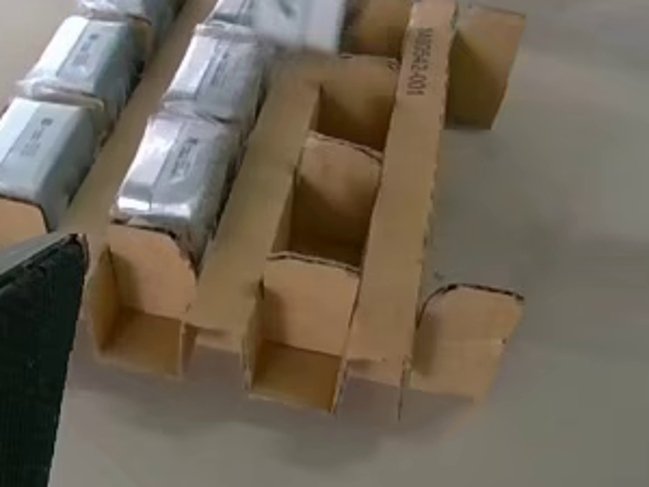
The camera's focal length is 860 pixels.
From this vantage point, how far off is the surface at (16,323)?
Answer:
~3.1 inches
From this vantage point, how far off is the surface at (37,100)?
Answer:
~10.5 inches
From this vantage point, how far off is the surface at (360,304)?
Answer:
~9.3 inches
